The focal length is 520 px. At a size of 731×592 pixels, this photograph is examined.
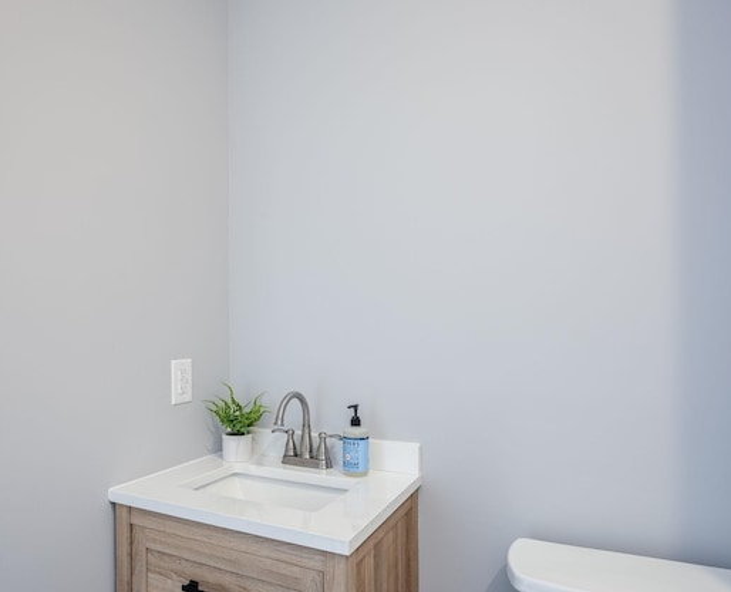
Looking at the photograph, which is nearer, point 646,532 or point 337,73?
point 646,532

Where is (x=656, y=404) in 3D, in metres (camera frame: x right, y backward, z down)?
(0.62, -1.12, 0.23)

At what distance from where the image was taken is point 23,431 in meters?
1.01

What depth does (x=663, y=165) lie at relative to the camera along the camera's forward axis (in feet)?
3.77

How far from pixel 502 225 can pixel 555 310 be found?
0.24 meters

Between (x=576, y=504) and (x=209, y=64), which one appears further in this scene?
(x=209, y=64)

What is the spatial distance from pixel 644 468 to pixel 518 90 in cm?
91

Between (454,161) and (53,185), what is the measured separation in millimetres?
930

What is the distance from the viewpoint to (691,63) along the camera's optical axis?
114cm

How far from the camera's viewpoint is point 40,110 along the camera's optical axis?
107 centimetres

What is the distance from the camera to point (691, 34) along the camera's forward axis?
115 cm

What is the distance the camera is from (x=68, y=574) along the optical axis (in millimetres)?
1072

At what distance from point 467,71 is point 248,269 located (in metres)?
0.81

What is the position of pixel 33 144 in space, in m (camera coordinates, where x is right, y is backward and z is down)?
(-0.69, -1.06, -0.31)

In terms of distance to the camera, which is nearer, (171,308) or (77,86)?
(77,86)

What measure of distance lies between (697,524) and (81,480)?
133cm

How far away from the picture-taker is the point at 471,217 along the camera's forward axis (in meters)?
1.31

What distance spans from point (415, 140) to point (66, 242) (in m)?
0.88

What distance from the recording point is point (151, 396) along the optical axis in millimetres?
1302

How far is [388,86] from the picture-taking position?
141 cm

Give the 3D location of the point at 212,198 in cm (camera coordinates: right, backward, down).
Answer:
(-46, -155, -29)
